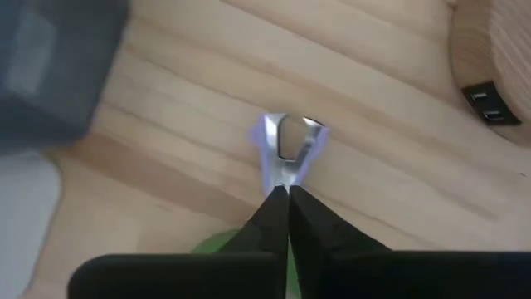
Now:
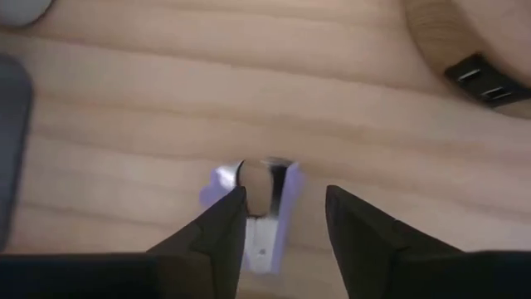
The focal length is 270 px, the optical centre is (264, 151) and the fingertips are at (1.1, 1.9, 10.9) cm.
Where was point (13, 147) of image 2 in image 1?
[106, 54]
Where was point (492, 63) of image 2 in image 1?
[499, 91]
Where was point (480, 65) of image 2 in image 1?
[491, 90]
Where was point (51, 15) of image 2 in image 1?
out of view
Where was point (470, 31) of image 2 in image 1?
[491, 61]
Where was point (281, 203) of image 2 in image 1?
[307, 154]
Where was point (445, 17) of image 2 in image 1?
[476, 45]
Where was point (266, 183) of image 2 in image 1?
[301, 136]
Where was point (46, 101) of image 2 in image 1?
[140, 24]
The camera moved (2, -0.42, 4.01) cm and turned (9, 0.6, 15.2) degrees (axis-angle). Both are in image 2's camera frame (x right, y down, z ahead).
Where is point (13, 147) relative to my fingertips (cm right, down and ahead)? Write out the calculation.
Same point in image 1: (106, 54)
Lens distortion: small
With the camera's turn undone = (106, 54) rotated by (-9, -0.6, -15.2) degrees = (93, 142)
Parallax in x = 93 - 13 = 80 px
Pixels from centre = 93 - 264 = -171 px
Depth = (focal length × move right - pixels from centre × move ahead) / parallax = (270 × 2 - (-171) × 4.01) / 80 = (540 - (-685.71)) / 80 = 1225.71 / 80 = 15.3 cm
Right of the camera ≈ -14.4 cm
Down from the camera ≈ -0.2 cm
Offset = (right, down, depth) - fingertips = (-14.4, -0.2, 15.3) - (1.1, 1.9, 10.9) = (-15.5, -2.1, 4.4) cm
Would the fingertips close on that exact spot? no
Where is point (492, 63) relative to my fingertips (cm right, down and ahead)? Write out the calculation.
Same point in image 1: (499, 91)
Lens distortion: small
With the camera's turn undone = (499, 91) rotated by (-9, -0.6, -15.2) degrees = (468, 78)
Parallax in x = 468 - 492 = -24 px
Pixels from centre = 468 - 264 = 204 px
Depth = (focal length × move right - pixels from centre × move ahead) / parallax = (270 × 2 - 204 × 4.01) / (-24) = (540 - 818.04) / (-24) = -278.04 / (-24) = 11.6 cm
Right of the camera ≈ 10.0 cm
Down from the camera ≈ -3.8 cm
Offset = (right, down, depth) - fingertips = (10.0, -3.8, 11.6) - (1.1, 1.9, 10.9) = (8.9, -5.7, 0.7) cm
Would the fingertips close on that exact spot? no
